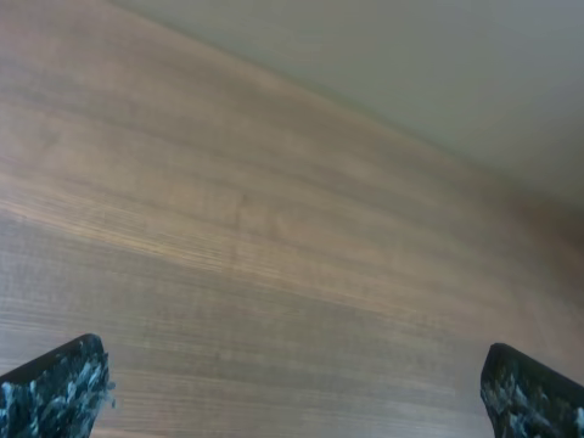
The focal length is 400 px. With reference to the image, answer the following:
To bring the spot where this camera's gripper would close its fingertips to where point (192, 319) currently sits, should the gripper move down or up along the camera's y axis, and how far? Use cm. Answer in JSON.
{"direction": "down", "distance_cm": 3.6}

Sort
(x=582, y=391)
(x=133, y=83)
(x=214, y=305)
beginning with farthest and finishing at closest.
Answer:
(x=133, y=83) > (x=214, y=305) > (x=582, y=391)

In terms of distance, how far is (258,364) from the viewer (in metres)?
0.28

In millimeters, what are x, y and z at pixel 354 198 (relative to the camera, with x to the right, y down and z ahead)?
(75, -24, 471)

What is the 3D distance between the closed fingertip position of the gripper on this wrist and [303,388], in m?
0.20

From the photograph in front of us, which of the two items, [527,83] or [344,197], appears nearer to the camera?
[344,197]

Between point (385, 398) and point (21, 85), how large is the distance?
405 millimetres

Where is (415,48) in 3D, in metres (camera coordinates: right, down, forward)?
(0.185, -0.256, 0.586)

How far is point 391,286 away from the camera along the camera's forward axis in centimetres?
39.5

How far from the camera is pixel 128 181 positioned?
331 mm

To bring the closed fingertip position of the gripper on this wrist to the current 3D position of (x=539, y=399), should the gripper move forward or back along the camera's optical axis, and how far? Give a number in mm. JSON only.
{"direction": "back", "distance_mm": 22}

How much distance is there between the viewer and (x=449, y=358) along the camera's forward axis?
1.195 ft

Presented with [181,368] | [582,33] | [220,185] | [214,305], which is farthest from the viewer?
[582,33]

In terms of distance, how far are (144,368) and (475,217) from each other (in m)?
0.51

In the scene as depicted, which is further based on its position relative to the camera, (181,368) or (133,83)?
(133,83)

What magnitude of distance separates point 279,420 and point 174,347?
0.273 feet

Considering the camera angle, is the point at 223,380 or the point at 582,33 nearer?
the point at 223,380

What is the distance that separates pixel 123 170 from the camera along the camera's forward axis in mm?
337

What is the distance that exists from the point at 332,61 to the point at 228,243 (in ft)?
1.26

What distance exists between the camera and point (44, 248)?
26.1cm

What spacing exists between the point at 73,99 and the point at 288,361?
0.996 ft

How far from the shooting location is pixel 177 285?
0.944ft

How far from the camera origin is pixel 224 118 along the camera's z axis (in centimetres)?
45.9

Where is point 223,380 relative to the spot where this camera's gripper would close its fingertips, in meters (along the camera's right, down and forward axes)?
(-0.046, 0.071, 0.162)

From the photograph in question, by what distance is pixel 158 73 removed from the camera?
0.46m

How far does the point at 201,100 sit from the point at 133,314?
28.4 cm

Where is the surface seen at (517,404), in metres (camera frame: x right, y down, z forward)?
(0.047, 0.039, 0.080)
